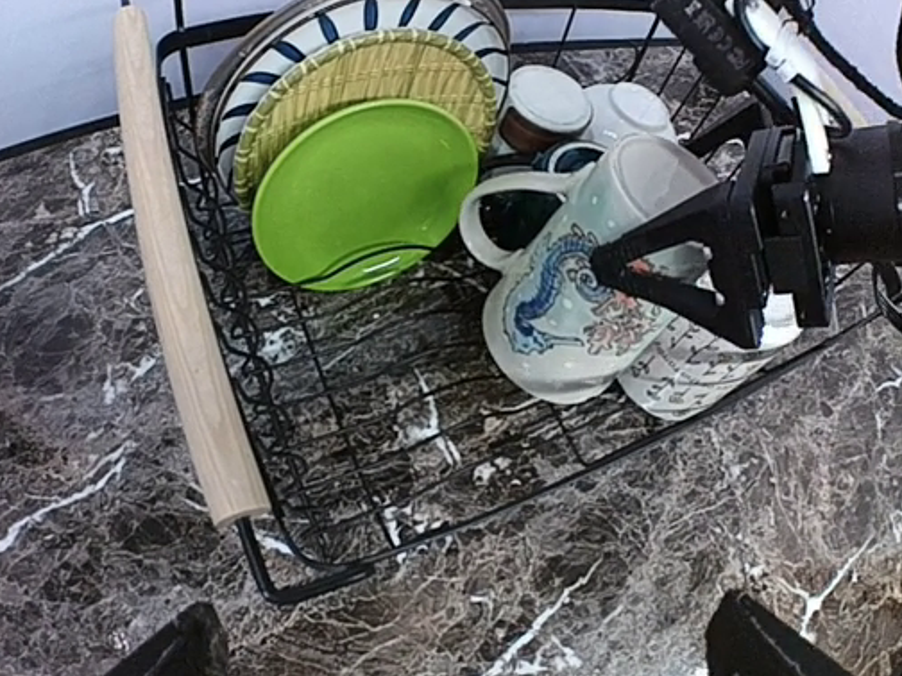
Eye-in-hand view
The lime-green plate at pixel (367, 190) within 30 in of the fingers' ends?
Yes
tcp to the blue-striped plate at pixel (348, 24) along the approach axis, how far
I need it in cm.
Approx. 28.4 cm
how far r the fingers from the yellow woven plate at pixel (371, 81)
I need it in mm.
Approx. 319 mm
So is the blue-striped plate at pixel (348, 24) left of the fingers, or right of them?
Left
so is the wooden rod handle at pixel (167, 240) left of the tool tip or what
Yes
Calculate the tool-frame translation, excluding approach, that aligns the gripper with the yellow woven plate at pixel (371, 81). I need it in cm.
5.4 cm left, 7.3 cm up
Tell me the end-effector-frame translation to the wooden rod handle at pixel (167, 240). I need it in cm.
10.1 cm left, 3.1 cm up, 12.3 cm forward
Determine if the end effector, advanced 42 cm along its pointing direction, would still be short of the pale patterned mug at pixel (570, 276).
No
